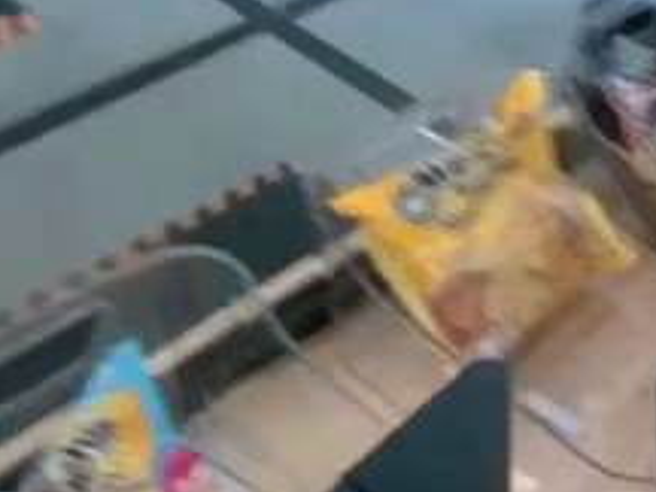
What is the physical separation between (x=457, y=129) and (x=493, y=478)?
1.495ft

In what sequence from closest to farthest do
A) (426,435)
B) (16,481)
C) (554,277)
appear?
1. (426,435)
2. (16,481)
3. (554,277)

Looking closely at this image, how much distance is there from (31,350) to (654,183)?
1.155ft

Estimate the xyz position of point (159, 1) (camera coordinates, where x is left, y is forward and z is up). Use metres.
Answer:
(0.348, 2.161, 0.519)

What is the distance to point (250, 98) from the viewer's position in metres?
1.91

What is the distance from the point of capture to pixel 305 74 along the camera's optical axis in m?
1.96

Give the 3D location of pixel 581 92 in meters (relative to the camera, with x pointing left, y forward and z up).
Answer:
(-0.151, 0.571, 0.092)

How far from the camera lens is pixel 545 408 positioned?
496 mm

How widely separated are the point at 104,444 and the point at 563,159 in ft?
0.99

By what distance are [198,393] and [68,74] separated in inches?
62.33

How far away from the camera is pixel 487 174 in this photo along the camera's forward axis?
502mm

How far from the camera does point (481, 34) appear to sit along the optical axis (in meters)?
2.05

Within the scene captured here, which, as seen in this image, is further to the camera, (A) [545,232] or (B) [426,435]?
(A) [545,232]

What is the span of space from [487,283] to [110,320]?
0.18m

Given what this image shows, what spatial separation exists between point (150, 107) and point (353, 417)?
147.4 cm

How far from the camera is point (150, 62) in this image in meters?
1.99

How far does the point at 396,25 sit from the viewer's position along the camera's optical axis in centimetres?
207.5

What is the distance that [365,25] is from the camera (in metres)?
2.08

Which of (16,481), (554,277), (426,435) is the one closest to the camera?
(426,435)

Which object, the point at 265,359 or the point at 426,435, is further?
the point at 265,359

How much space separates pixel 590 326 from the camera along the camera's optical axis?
0.54 meters

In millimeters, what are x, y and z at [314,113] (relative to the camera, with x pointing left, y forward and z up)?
(20, 1873, 248)
